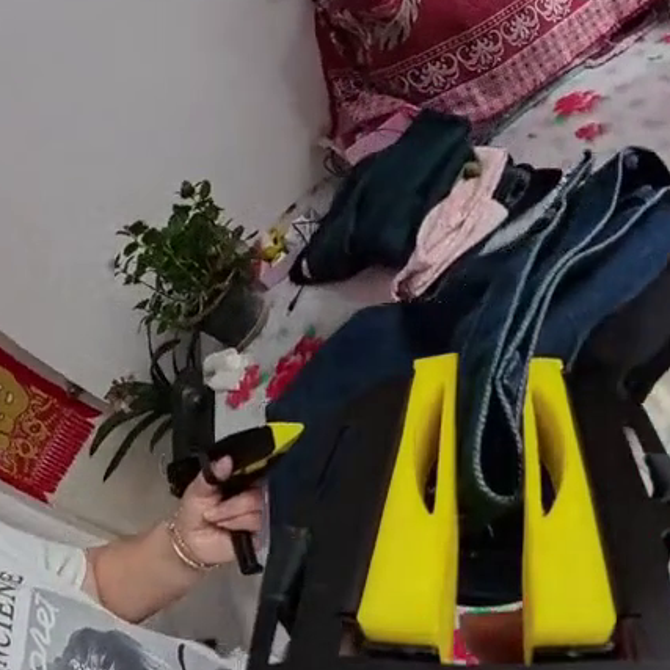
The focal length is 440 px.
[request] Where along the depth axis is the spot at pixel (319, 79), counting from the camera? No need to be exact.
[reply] 1262 mm, roughly.
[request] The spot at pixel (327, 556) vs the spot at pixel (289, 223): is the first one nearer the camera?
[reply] Yes
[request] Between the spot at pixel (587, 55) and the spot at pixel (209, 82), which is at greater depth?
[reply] Looks like the spot at pixel (209, 82).
